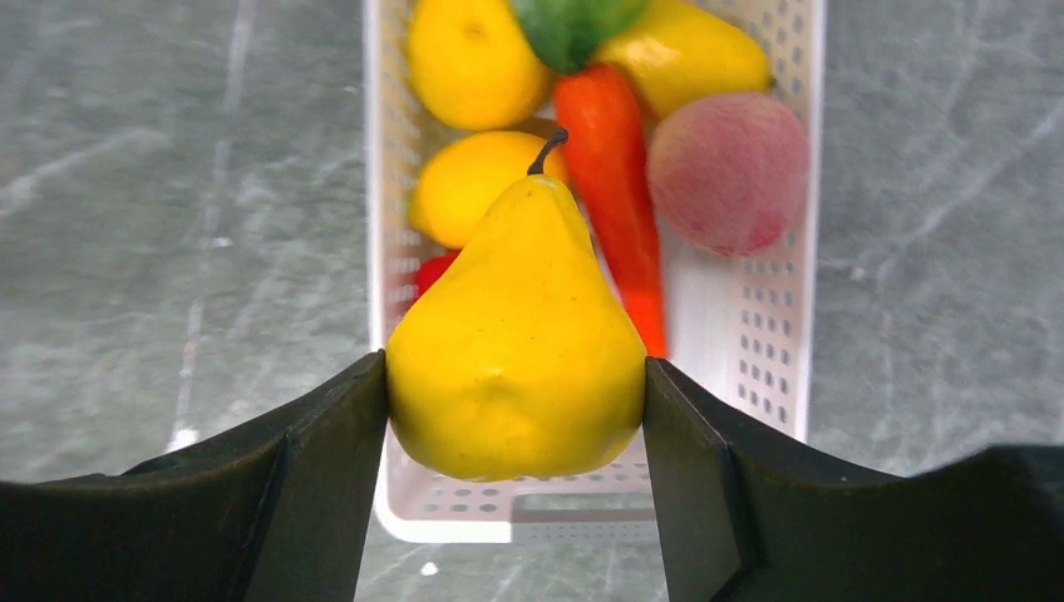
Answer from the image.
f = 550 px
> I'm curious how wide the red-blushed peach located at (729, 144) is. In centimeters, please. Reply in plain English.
Edge to edge, the red-blushed peach located at (729, 144) spans 7.0 centimetres.
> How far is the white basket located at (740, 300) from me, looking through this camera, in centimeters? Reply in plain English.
The z-distance from the camera to the white basket located at (740, 300) is 32.4 centimetres.
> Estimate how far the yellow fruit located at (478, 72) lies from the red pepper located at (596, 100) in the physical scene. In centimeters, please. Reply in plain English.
The 3D distance between the red pepper located at (596, 100) and the yellow fruit located at (478, 72) comes to 5.8 centimetres.
